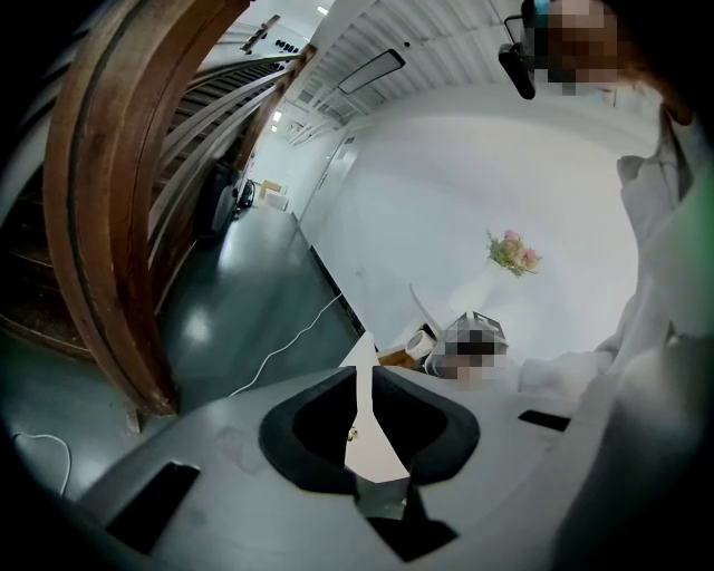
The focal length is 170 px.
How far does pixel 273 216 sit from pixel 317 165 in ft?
4.747

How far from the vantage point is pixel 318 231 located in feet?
7.583

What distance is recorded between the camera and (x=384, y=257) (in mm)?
1316

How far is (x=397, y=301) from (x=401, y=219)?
2.111 ft

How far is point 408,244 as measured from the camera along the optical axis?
1.163m

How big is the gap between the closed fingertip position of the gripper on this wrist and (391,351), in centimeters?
30.8

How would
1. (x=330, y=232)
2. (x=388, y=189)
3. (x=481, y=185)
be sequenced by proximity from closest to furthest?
(x=481, y=185)
(x=388, y=189)
(x=330, y=232)

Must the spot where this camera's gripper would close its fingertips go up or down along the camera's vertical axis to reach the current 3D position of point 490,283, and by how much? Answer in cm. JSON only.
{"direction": "up", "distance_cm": 5.8}

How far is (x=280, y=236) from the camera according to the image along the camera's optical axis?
89.29 inches

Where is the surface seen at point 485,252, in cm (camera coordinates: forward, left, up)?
(77.3, -67.2, 17.5)

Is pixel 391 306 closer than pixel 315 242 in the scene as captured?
Yes

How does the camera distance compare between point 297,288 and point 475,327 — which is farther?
point 297,288

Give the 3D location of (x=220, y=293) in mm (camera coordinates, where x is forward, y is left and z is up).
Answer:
(924, 919, -57)

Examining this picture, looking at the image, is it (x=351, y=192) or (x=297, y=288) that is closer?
(x=297, y=288)

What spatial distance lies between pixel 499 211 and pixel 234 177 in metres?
1.900

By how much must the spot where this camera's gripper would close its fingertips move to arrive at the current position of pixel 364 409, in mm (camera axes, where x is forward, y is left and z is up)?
(110, 2, -134)

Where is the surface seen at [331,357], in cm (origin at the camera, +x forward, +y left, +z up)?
(101.8, 17.9, -46.1)

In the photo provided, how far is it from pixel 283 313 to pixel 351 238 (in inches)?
39.20

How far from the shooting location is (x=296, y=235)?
2648mm

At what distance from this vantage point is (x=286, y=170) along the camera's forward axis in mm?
4659

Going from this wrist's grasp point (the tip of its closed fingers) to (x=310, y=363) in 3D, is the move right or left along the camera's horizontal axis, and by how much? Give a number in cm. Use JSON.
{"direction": "left", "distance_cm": 29.2}

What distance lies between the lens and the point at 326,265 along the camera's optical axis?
1.949 m

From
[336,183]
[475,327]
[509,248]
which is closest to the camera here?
[475,327]

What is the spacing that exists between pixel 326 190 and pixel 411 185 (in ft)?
5.541

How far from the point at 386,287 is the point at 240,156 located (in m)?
2.017

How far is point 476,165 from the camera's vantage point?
0.830 meters

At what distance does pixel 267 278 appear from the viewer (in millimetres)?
1347
